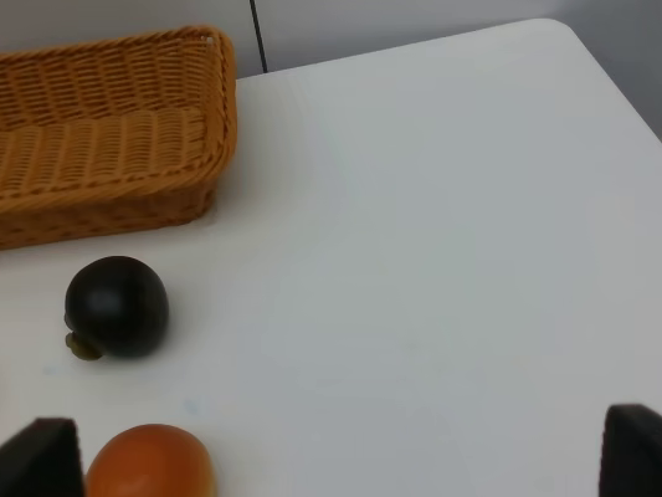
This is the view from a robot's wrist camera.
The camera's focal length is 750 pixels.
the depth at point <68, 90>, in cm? 60.9 centimeters
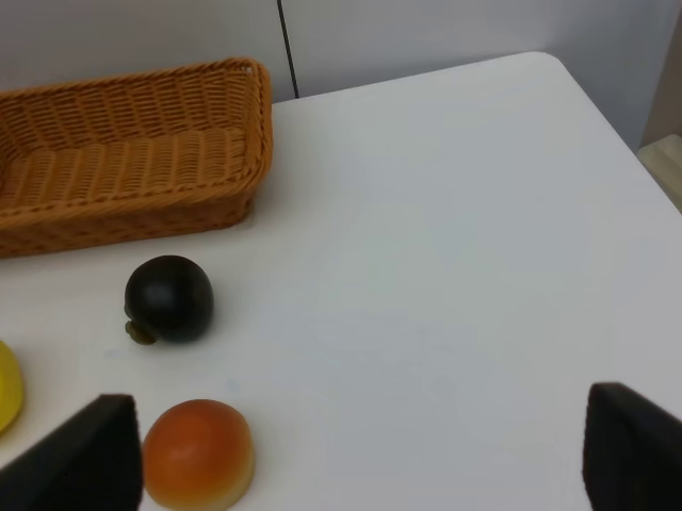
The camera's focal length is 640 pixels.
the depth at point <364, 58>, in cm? 64.3 centimeters
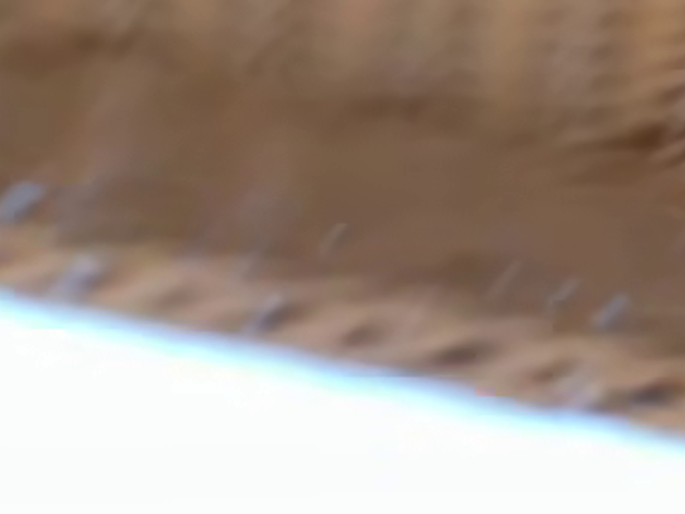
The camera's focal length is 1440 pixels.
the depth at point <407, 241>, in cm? 20.6 centimeters
